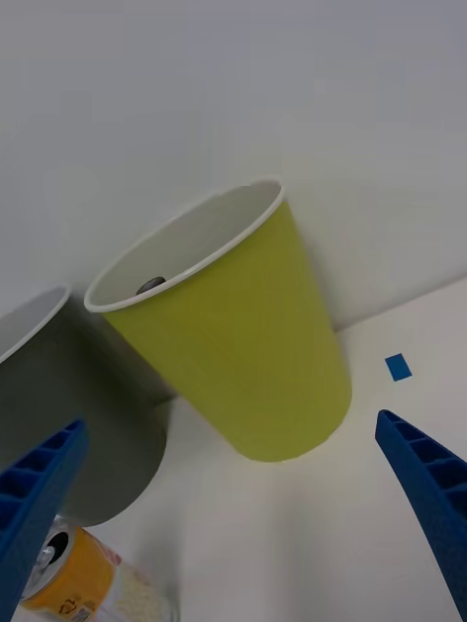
I want the one farther from the camera, point x=302, y=42 or point x=382, y=323. Use a full sentence. Seen from the camera, of point x=302, y=42 and point x=382, y=323 the further one is point x=382, y=323.
Which has the larger distance to the camera, point x=199, y=590 or point x=437, y=224? Use a full sentence. Of point x=199, y=590 and point x=437, y=224, the camera is farther from point x=437, y=224.
Say the depth of point x=219, y=112. A rough figure will do. Use a full sentence. Point x=219, y=112 sits 39 centimetres from the camera.
Point x=189, y=123 — depth? A rough figure will do. Use a full sentence. In this image, the depth of point x=189, y=123 is roughly 39 centimetres.
Camera-to-point x=265, y=407 range? A rough figure will do. Use a full sentence. The distance between the lens and point x=265, y=407 is 35 centimetres.
Could you work out the distance between point x=189, y=123 and point x=199, y=590? A rough figure will do. Use a full sentence. In the real scene, point x=189, y=123 and point x=199, y=590 are separated by 43 centimetres, point to point.
